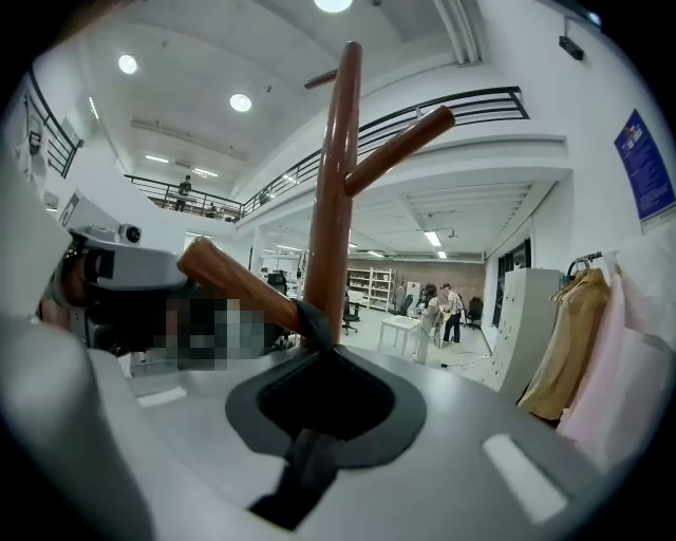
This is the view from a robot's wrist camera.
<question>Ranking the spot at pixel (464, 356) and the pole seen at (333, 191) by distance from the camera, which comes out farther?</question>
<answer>The spot at pixel (464, 356), by depth.</answer>
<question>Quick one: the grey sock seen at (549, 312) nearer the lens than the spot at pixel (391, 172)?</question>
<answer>This image doesn't seem to have a grey sock in it.</answer>
